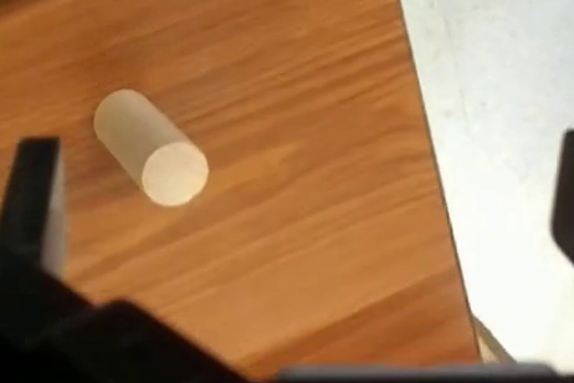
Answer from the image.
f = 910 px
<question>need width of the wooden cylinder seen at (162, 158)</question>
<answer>Maybe 3cm.</answer>
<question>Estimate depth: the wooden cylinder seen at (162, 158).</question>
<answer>Estimated at 41cm.</answer>
